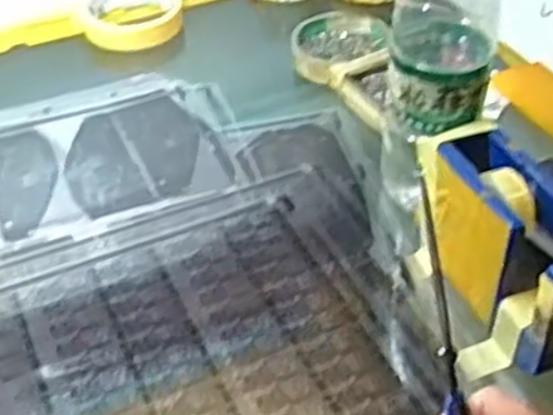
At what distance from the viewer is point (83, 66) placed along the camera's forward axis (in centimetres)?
78.1

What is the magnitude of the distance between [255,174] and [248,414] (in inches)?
8.06

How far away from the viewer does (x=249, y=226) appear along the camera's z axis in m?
0.545

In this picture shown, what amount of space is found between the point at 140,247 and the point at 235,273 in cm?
6.8

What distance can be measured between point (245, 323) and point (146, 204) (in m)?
0.135

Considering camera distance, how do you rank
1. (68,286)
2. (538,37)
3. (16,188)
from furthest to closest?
(538,37) > (16,188) > (68,286)

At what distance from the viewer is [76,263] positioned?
52.5cm

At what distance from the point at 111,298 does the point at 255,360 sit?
0.101 meters

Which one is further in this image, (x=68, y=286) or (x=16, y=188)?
(x=16, y=188)

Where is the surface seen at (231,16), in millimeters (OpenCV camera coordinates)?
(-44, -189, 813)

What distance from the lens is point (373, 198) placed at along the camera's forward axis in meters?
0.572

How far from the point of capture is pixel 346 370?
0.451 m

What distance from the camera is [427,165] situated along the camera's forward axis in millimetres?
480

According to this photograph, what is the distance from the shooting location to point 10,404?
1.449ft

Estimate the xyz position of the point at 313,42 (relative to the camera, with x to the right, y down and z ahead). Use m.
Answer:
(0.033, -0.146, 0.722)

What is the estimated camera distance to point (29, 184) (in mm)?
586

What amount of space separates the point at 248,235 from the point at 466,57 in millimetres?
183

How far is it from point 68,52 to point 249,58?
0.170m

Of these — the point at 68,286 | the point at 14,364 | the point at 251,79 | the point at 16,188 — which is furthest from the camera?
the point at 251,79

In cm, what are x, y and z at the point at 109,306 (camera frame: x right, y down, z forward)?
(-10.0, 5.9, 49.4)

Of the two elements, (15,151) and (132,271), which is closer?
(132,271)

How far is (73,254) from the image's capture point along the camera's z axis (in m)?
0.531

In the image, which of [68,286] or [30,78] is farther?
[30,78]
